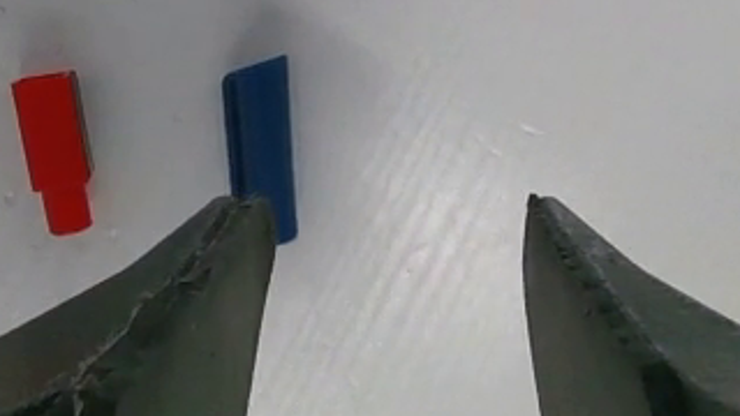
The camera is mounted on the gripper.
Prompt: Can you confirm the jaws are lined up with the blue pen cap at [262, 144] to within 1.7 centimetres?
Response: no

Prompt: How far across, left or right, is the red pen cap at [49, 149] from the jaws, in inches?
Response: left by 2.8 inches

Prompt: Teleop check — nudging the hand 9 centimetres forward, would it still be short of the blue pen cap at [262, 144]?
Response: no

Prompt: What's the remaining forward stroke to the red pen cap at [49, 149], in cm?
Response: 2.9 centimetres

